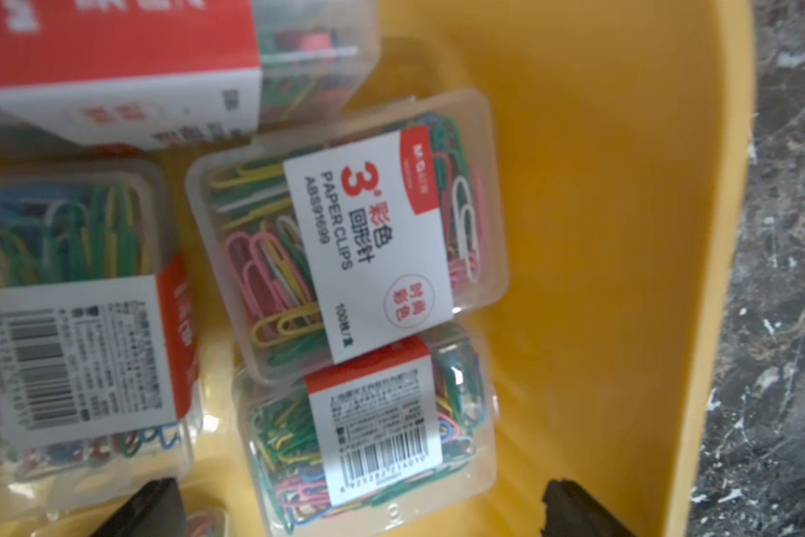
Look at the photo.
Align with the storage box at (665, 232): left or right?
Easy: right.

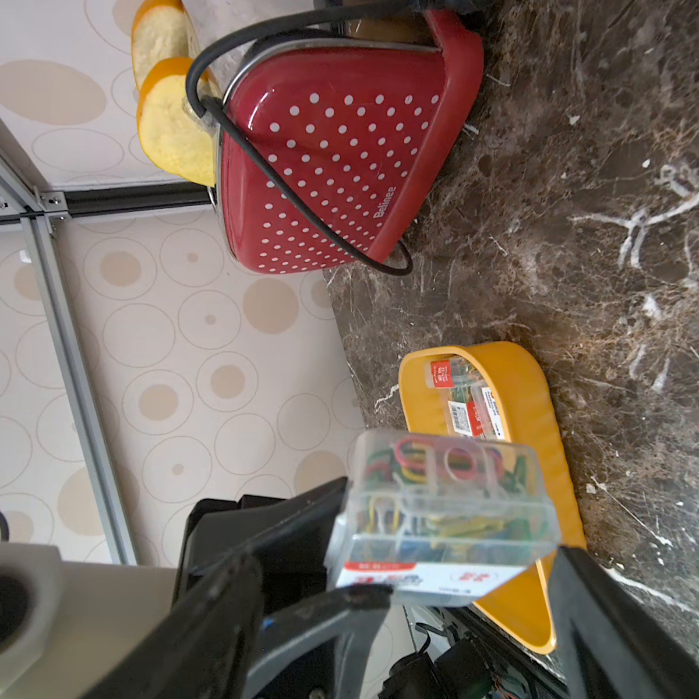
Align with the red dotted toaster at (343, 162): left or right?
Easy: left.

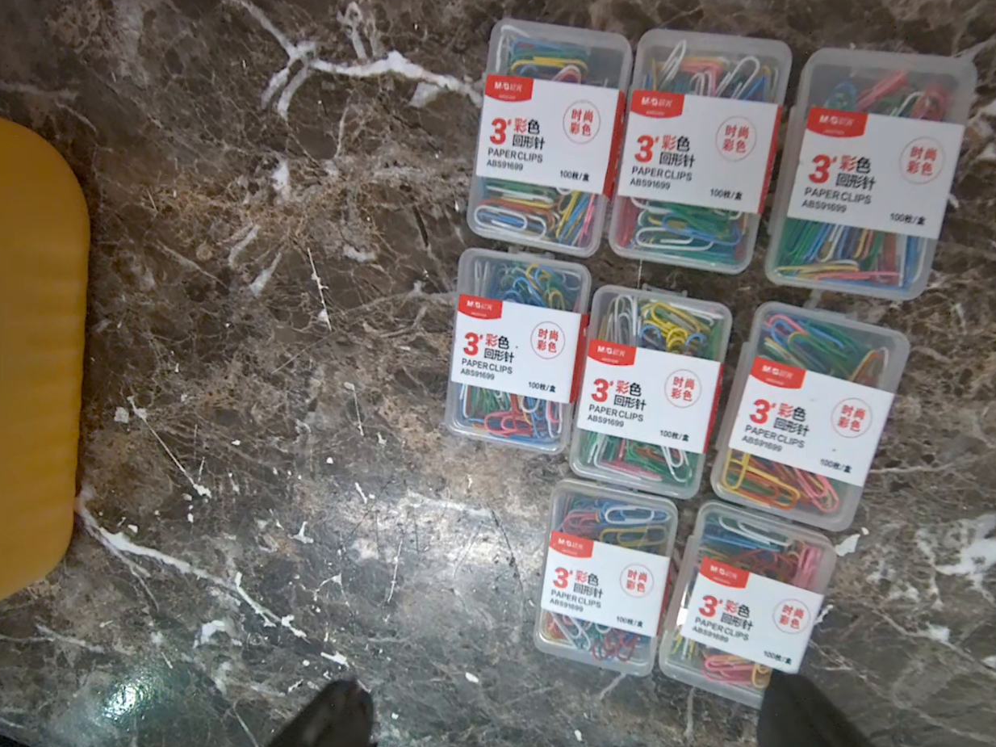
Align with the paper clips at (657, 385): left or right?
Easy: right.

